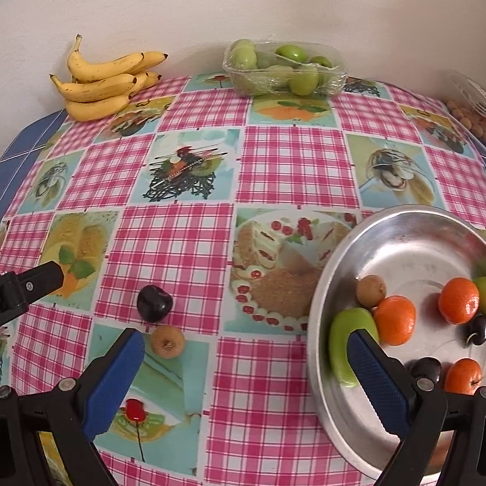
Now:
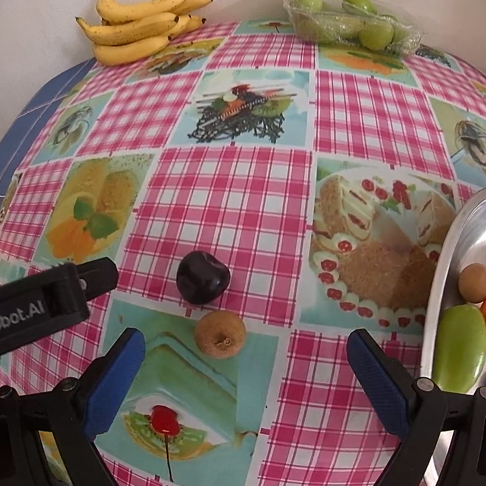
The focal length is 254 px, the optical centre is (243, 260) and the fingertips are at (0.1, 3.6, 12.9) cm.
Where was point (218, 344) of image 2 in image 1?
[165, 346]
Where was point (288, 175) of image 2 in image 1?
[215, 224]
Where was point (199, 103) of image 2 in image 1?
[152, 166]
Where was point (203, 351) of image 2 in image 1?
[156, 353]
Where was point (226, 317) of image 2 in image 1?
[170, 329]
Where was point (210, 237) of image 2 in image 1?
[160, 275]
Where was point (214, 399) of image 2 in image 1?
[168, 390]
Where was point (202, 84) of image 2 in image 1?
[154, 147]
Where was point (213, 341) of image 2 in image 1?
[161, 344]
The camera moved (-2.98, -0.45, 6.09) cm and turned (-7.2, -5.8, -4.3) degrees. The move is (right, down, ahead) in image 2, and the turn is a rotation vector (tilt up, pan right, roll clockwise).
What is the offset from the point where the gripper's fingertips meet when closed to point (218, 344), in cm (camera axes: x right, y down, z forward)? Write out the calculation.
In image 1: (165, 346)
Lens distortion: too large to triangulate
Depth: about 11.6 cm
Right of the camera: about -1.2 cm
Down from the camera: about 4.0 cm
Offset = (right, down, depth) - fingertips = (-1.2, 4.0, 11.6) - (0.1, 3.6, 12.9) = (-1.3, 0.4, -1.3) cm
Between the fingers? yes
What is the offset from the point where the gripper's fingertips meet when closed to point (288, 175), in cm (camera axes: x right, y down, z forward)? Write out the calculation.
In image 1: (215, 224)
Lens distortion: small
Without the rotation = (215, 224) rotated by (7.2, 5.8, 4.3) degrees = (244, 190)
Shift in x = 244 - 288 = -44 px
Pixels from centre = 244 - 243 = 1 px
Depth = (focal length * move right - pixels from centre * move ahead) / shift = (254 * (-2.98) - 1 * 6.09) / (-44) = (-756.92 - 6.09) / (-44) = -763.01 / (-44) = 17.3 cm
Right of the camera: about 3.2 cm
Down from the camera: about -6.1 cm
Offset = (right, down, depth) - fingertips = (3.2, -6.1, 17.3) - (0.1, 3.6, 12.9) = (3.1, -9.7, 4.4) cm
Between the fingers? no
